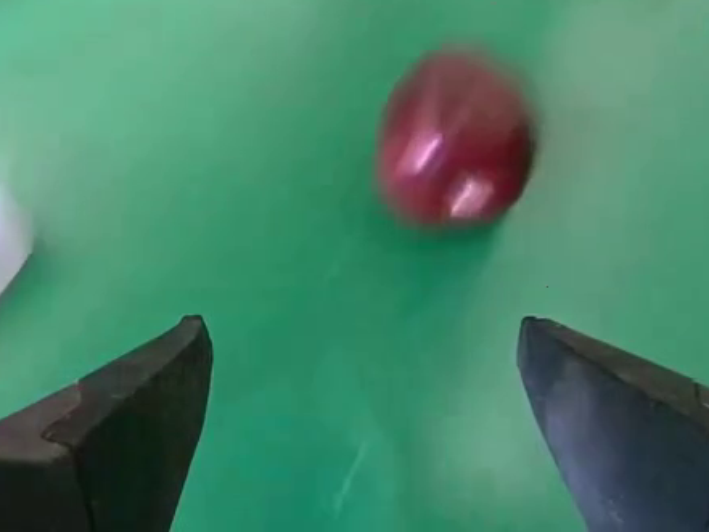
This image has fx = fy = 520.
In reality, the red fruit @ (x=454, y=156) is 6.0 centimetres wide.
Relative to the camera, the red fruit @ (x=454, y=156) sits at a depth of 20.5 centimetres.
